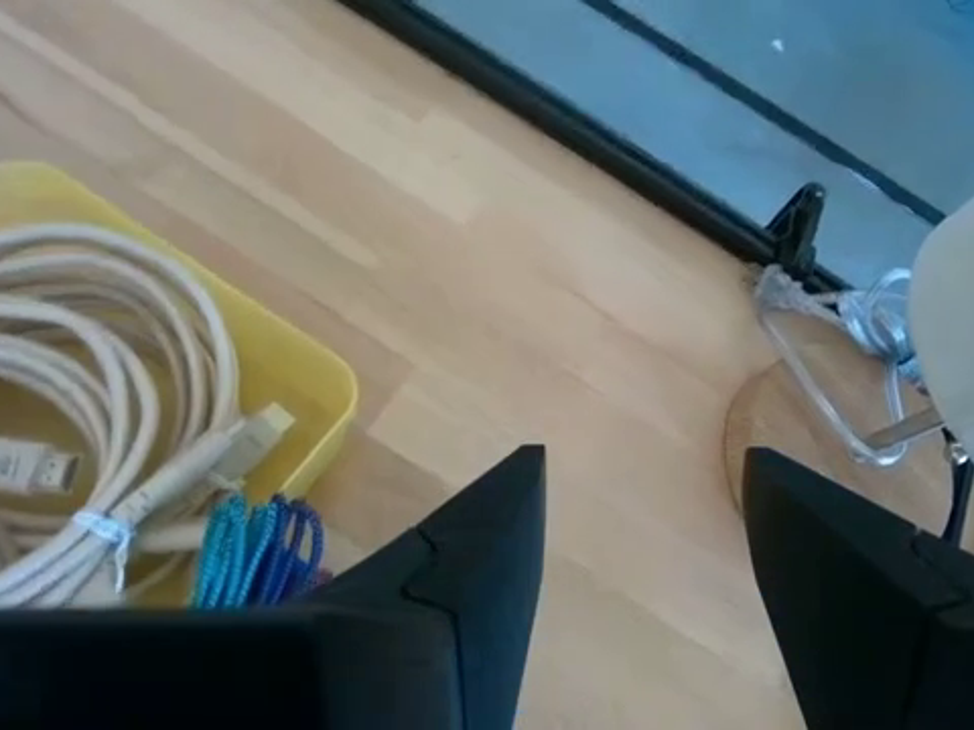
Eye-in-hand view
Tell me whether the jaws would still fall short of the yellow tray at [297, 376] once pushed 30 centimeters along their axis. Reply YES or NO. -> NO
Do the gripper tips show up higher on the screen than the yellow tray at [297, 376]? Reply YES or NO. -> NO.
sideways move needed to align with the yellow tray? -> 14.9 centimeters left to line up with the yellow tray.
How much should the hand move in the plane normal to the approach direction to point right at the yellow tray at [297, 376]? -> In the tool frame, pointing the fingers straight at the yellow tray at [297, 376] calls for a shift of 14.9 centimeters left and 6.0 centimeters down.
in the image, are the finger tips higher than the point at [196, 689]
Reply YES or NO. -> YES.
